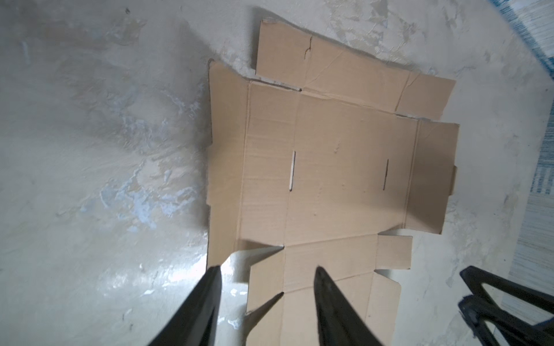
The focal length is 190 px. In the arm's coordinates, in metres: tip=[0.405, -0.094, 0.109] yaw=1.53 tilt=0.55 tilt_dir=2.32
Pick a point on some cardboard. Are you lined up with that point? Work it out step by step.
Cardboard: at (327, 171)
Where the gripper would land: (226, 221)
Offset right in the image ≈ 0.119 m
Offset up in the image ≈ 0.036 m
Image right, in the arm's axes = (cos(yaw), sin(yaw)) = (cos(1.53), sin(1.53)) = (0.041, 0.999)
Image up, in the arm's axes = (-sin(yaw), cos(yaw)) = (-0.999, 0.041)
Move = offset right × image right + offset up × image up = 0.119 × (0.041, 0.999) + 0.036 × (-0.999, 0.041) = (-0.031, 0.120) m
Target = tip + move = (0.405, -0.094) + (-0.031, 0.120) = (0.374, 0.026) m
Distance to move = √((-0.031)² + 0.120²) = 0.124 m
Lined up (within 0.02 m)? 0.124 ≥ 0.02, so no
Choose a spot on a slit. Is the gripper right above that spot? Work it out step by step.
Slit: at (293, 177)
Where the gripper would land: (226, 221)
Offset right in the image ≈ 0.073 m
Offset up in the image ≈ 0.032 m
Image right, in the arm's axes = (cos(yaw), sin(yaw)) = (cos(1.53), sin(1.53)) = (0.041, 0.999)
Image up, in the arm's axes = (-sin(yaw), cos(yaw)) = (-0.999, 0.041)
Move = offset right × image right + offset up × image up = 0.073 × (0.041, 0.999) + 0.032 × (-0.999, 0.041) = (-0.029, 0.074) m
Target = tip + move = (0.405, -0.094) + (-0.029, 0.074) = (0.376, -0.020) m
Distance to move = √((-0.029)² + 0.074²) = 0.079 m
Lined up (within 0.02 m)? 0.079 ≥ 0.02, so no
